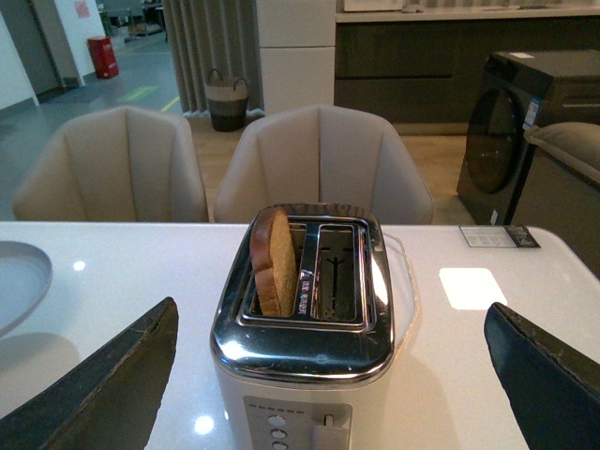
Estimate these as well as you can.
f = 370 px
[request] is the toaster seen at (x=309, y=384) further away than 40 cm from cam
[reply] No
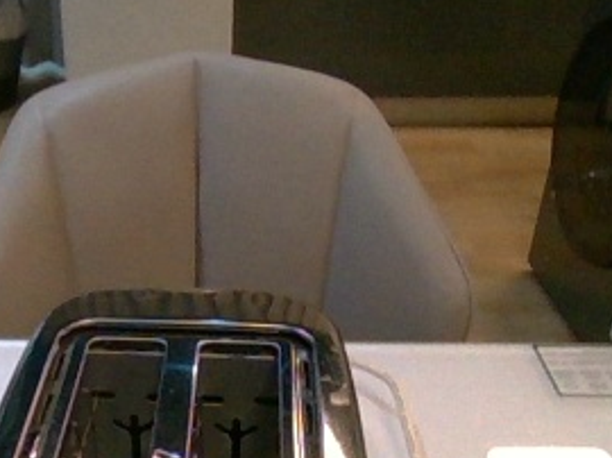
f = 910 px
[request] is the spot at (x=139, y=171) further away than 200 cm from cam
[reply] No
